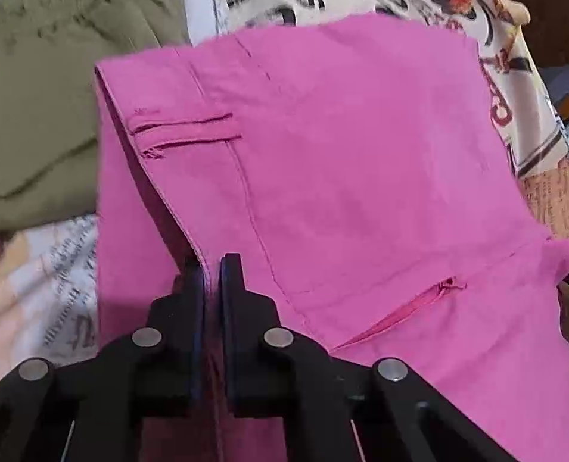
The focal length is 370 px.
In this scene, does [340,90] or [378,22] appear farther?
[378,22]

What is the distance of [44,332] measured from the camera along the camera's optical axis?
0.14 meters

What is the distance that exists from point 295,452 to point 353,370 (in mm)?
27

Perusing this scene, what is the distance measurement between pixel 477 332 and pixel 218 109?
0.17 meters

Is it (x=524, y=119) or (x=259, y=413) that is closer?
(x=259, y=413)

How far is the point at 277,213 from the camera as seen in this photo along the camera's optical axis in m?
0.16

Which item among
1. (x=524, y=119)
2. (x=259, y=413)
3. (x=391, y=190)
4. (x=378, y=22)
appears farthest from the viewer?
(x=524, y=119)

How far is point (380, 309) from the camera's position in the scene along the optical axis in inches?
6.23

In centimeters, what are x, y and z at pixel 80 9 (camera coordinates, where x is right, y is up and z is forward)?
(-13.1, 14.5, 18.2)

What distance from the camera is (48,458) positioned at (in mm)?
49

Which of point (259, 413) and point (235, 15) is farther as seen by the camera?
point (235, 15)

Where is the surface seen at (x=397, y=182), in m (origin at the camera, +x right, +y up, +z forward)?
(0.059, 0.023, 0.184)

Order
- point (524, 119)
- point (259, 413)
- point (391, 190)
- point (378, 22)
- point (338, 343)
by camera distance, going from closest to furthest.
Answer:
1. point (259, 413)
2. point (338, 343)
3. point (391, 190)
4. point (378, 22)
5. point (524, 119)

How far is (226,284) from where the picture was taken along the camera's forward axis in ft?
0.36

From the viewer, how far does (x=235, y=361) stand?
0.08 meters

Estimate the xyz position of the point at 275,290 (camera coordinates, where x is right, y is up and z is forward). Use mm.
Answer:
(-3, -23, 143)

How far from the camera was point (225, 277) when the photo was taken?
112mm

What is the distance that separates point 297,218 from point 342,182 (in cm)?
3.0

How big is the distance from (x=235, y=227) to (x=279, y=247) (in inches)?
0.83

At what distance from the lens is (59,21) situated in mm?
181

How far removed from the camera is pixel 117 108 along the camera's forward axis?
13.8cm

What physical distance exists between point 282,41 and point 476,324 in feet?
0.60

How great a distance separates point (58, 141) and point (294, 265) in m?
0.14
